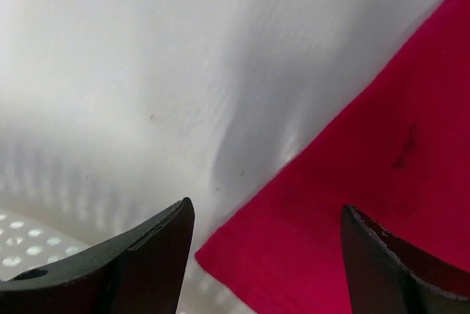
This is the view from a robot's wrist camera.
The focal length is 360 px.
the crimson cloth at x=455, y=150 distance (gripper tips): 0.078 meters.
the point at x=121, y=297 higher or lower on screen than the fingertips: Lower.
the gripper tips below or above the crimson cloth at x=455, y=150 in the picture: Below.
